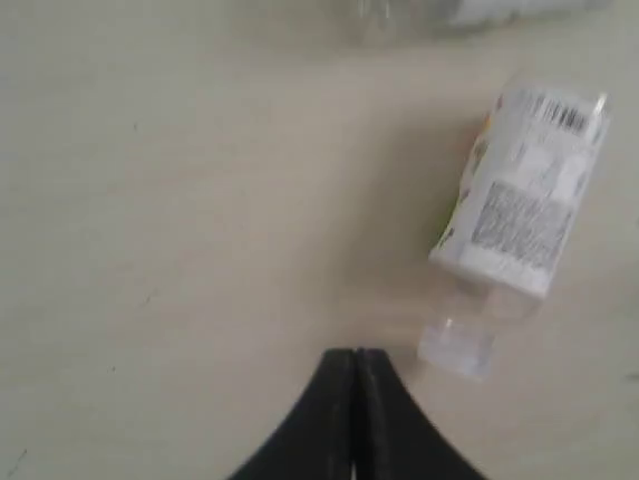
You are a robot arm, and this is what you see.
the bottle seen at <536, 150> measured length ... 17.3 cm
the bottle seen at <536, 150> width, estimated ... 5.9 cm
